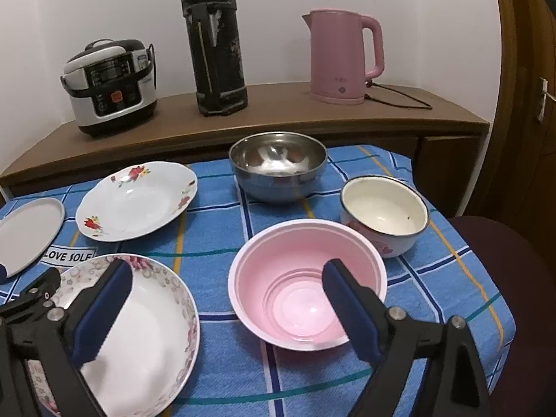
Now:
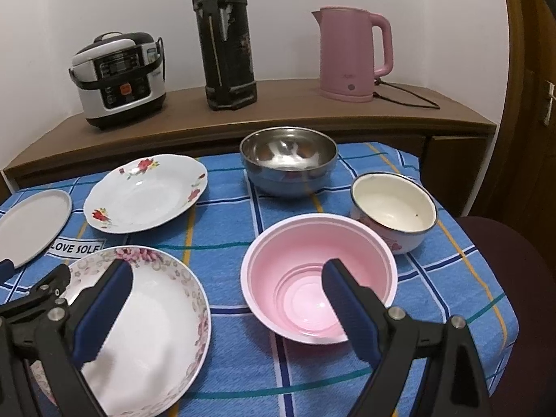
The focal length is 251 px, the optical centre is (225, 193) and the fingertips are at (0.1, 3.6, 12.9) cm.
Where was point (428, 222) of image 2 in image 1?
[420, 224]
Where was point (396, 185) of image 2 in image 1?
[388, 188]
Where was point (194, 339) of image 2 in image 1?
[184, 346]
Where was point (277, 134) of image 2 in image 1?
[266, 139]
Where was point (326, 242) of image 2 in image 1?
[315, 247]
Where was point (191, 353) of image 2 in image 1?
[181, 359]
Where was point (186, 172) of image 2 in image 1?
[177, 179]
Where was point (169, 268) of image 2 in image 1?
[159, 276]
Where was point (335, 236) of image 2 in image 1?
[325, 241]
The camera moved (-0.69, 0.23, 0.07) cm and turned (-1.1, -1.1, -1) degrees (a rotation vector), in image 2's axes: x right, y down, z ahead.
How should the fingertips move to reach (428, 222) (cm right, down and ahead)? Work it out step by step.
Same point in image 1: (420, 224)
Lens distortion: too large to triangulate
Estimated depth ≈ 19.8 cm
Right of the camera ≈ 21.3 cm
Down from the camera ≈ 3.1 cm
Offset = (right, down, depth) − fingertips = (21.3, 3.1, 19.8) − (0.1, 3.6, 12.9) = (21.2, -0.5, 6.9) cm
Between the fingers? no
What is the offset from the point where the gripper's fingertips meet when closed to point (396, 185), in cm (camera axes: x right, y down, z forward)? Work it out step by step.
Same point in image 1: (388, 188)
Lens distortion: too large to triangulate
Estimated depth ≈ 25.0 cm
Right of the camera ≈ 20.6 cm
Down from the camera ≈ -0.9 cm
Offset = (right, down, depth) − fingertips = (20.6, -0.9, 25.0) − (0.1, 3.6, 12.9) = (20.5, -4.5, 12.1) cm
Between the fingers? no
